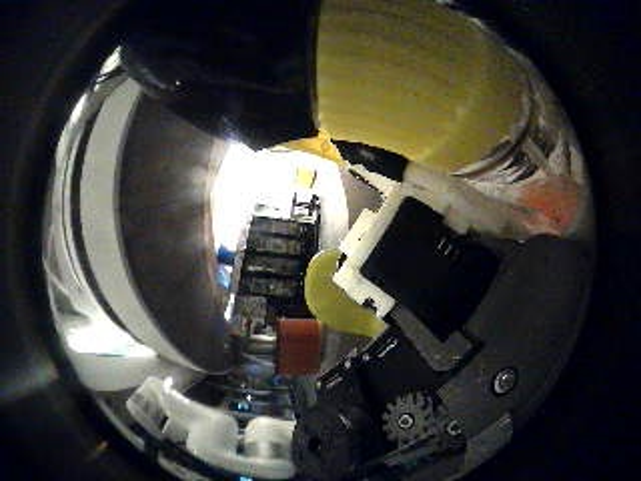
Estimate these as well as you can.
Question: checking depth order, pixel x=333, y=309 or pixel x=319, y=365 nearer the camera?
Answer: Of pixel x=333, y=309 and pixel x=319, y=365, the lower depth value goes to pixel x=333, y=309.

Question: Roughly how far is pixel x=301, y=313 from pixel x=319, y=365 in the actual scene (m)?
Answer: A straight line from pixel x=301, y=313 to pixel x=319, y=365 would be 1.10 m long.

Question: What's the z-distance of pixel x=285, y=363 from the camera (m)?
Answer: The distance between the lens and pixel x=285, y=363 is 1.93 m.

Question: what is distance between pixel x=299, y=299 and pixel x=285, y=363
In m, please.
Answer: As the crow flies, pixel x=299, y=299 to pixel x=285, y=363 is 1.28 m.

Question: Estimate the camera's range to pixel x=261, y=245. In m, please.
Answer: Looking through the camera, pixel x=261, y=245 is about 2.99 m away.

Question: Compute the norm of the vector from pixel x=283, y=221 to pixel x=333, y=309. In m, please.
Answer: The distance of pixel x=283, y=221 from pixel x=333, y=309 is about 2.73 m.

